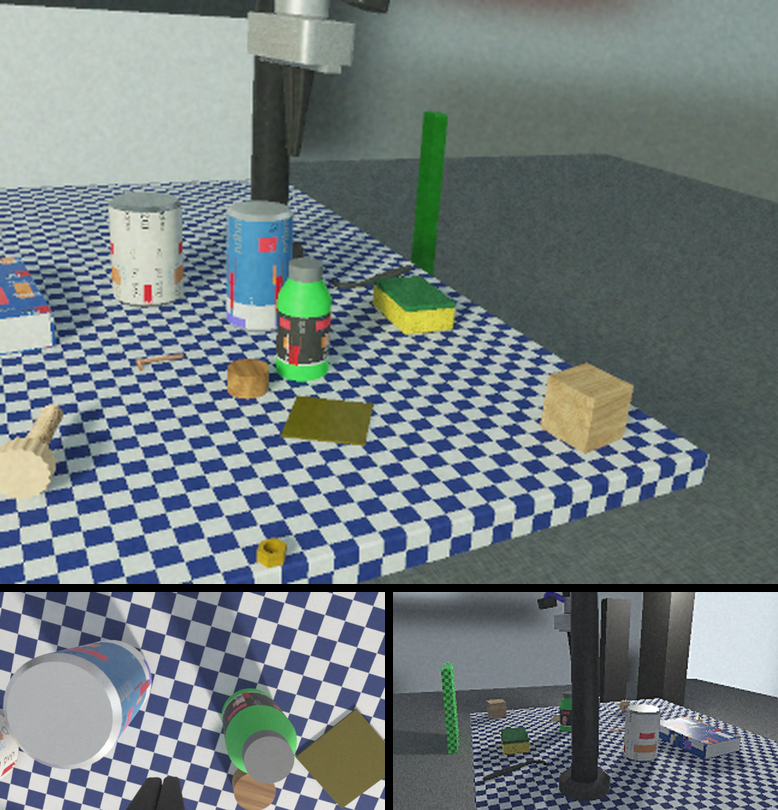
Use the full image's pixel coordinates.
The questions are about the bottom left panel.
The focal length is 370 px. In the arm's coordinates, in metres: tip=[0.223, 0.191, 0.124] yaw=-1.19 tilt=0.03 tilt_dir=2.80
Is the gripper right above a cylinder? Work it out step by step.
Cylinder: pixel (252, 792)
Spot straight below the gripper: (187, 689)
Error right in the image: about 0.053 m
Error up in the image: about -0.087 m
Image right, in the arm's axes = (cos(yaw), sin(yaw)) = (cos(-1.19), sin(-1.19)) = (0.372, -0.928)
Image up, in the arm's axes = (-sin(yaw), cos(yaw)) = (0.928, 0.372)
Move = error right * image right + error up * image up = 0.053 * (0.372, -0.928) + (-0.087) * (0.928, 0.372) = (-0.061, -0.082) m
New position = tip + move = (0.223, 0.191) + (-0.061, -0.082) = (0.162, 0.109) m
Length of the move = sqrt((-0.061)^2 + (-0.082)^2) = 0.102 m
Lined up (within 0.02 m)? 0.102 >= 0.02, so no
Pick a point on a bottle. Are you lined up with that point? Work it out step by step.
Bottle: pixel (259, 736)
Spot straight below the gripper: (187, 689)
Error right in the image: about 0.048 m
Error up in the image: about -0.012 m
Image right, in the arm's axes = (cos(yaw), sin(yaw)) = (cos(-1.19), sin(-1.19)) = (0.372, -0.928)
Image up, in the arm's axes = (-sin(yaw), cos(yaw)) = (0.928, 0.372)
Move = error right * image right + error up * image up = 0.048 * (0.372, -0.928) + (-0.012) * (0.928, 0.372) = (0.007, -0.049) m
New position = tip + move = (0.223, 0.191) + (0.007, -0.049) = (0.230, 0.142) m
Length of the move = sqrt(0.007^2 + (-0.049)^2) = 0.049 m
Lined up (within 0.02 m)? 0.049 >= 0.02, so no
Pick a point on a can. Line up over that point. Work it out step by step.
Can: pixel (75, 702)
Spot straight below the gripper: (187, 689)
Error right in the image: about -0.052 m
Error up in the image: about 0.018 m (as if seen from straight overhead; perspective puts the point's pixel below the landing spot)
Image right, in the arm's axes = (cos(yaw), sin(yaw)) = (cos(-1.19), sin(-1.19)) = (0.372, -0.928)
Image up, in the arm's axes = (-sin(yaw), cos(yaw)) = (0.928, 0.372)
Move = error right * image right + error up * image up = -0.052 * (0.372, -0.928) + 0.018 * (0.928, 0.372) = (-0.003, 0.055) m
New position = tip + move = (0.223, 0.191) + (-0.003, 0.055) = (0.220, 0.246) m
Length of the move = sqrt((-0.003)^2 + 0.055^2) = 0.055 m
Already lined up (within 0.02 m)? 0.055 >= 0.02, so no
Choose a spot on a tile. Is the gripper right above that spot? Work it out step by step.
Tile: pixel (346, 758)
Spot straight below the gripper: (187, 689)
Error right in the image: about 0.137 m
Error up in the image: about -0.067 m
Image right, in the arm's axes = (cos(yaw), sin(yaw)) = (cos(-1.19), sin(-1.19)) = (0.372, -0.928)
Image up, in the arm's axes = (-sin(yaw), cos(yaw)) = (0.928, 0.372)
Move = error right * image right + error up * image up = 0.137 * (0.372, -0.928) + (-0.067) * (0.928, 0.372) = (-0.011, -0.152) m
New position = tip + move = (0.223, 0.191) + (-0.011, -0.152) = (0.212, 0.039) m
Length of the move = sqrt((-0.011)^2 + (-0.152)^2) = 0.152 m
Lined up (within 0.02 m)? 0.152 >= 0.02, so no
